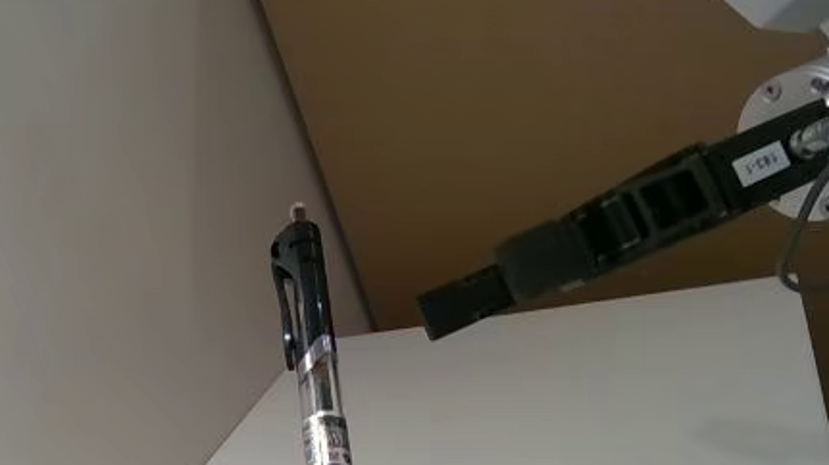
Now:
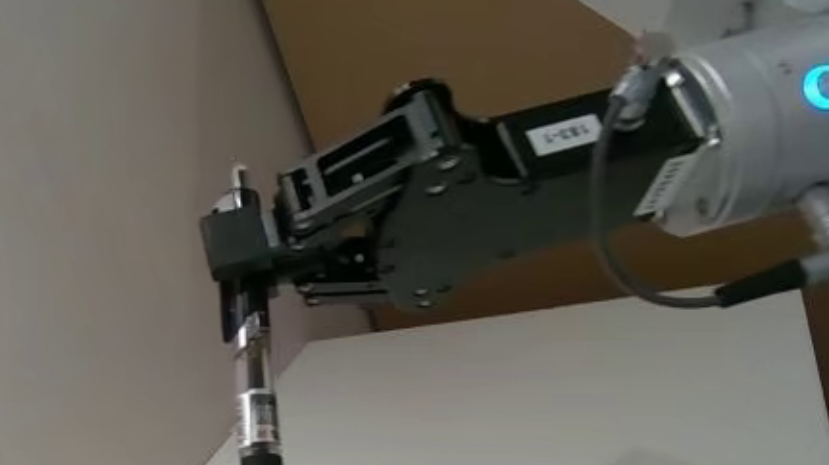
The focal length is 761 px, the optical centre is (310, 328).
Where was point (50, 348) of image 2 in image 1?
[50, 350]
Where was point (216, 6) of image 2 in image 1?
[215, 7]
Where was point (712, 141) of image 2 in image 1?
moved
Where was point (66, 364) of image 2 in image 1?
[65, 365]
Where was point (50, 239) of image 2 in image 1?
[50, 241]
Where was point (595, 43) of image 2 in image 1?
[593, 44]
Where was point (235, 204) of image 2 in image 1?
moved
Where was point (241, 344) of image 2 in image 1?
moved
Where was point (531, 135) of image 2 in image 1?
moved
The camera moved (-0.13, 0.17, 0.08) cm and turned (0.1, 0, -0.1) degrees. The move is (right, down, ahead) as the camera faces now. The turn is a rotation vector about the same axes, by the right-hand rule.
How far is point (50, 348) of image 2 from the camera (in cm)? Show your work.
Same point in image 1: (50, 350)
Lens distortion: small
Without the rotation = (50, 350) rotated by (-0.1, 0, 0.1) degrees = (50, 351)
Disparity in y = 351 - 348 = 3 px, too small to triangulate
Depth by eye ≈ 57.5 cm
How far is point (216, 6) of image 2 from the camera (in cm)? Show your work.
Same point in image 1: (215, 7)
Lens distortion: small
Without the rotation = (215, 7) rotated by (-0.1, 0, 0.1) degrees = (216, 8)
Disparity in y = 8 - 6 = 2 px, too small to triangulate
Depth by eye ≈ 78.4 cm
